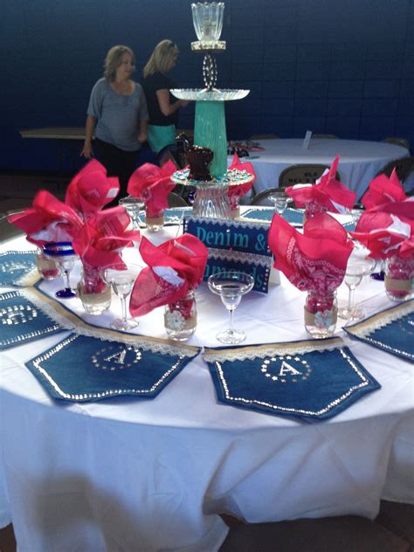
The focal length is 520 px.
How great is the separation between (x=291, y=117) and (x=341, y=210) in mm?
4957

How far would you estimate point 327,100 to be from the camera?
6.32 meters

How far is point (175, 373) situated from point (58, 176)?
6.75m

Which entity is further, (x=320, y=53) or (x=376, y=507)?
(x=320, y=53)

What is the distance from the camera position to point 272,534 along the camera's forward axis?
988 mm

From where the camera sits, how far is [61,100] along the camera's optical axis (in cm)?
712

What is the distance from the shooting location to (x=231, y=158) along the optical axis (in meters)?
3.64

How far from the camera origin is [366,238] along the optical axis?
4.50 ft

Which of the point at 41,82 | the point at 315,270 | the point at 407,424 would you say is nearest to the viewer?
the point at 407,424

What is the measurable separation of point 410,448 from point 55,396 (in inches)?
27.0

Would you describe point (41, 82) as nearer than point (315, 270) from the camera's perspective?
No

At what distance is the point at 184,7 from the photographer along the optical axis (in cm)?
635

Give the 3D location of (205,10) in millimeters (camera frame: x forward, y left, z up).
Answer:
(1693, 4, 870)

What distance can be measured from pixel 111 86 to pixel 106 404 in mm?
3716

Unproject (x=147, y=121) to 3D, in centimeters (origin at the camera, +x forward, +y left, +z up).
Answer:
(448, 52, 134)

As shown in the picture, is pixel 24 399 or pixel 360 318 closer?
pixel 24 399

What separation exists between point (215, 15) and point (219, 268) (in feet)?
2.93

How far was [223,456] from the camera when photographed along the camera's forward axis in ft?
2.93

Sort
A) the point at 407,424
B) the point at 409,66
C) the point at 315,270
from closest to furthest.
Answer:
the point at 407,424, the point at 315,270, the point at 409,66

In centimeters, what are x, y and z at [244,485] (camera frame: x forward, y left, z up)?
(94, -7, -38)

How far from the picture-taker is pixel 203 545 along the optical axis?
96 cm

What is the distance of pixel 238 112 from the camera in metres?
6.64

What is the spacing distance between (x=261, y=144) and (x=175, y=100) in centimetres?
85
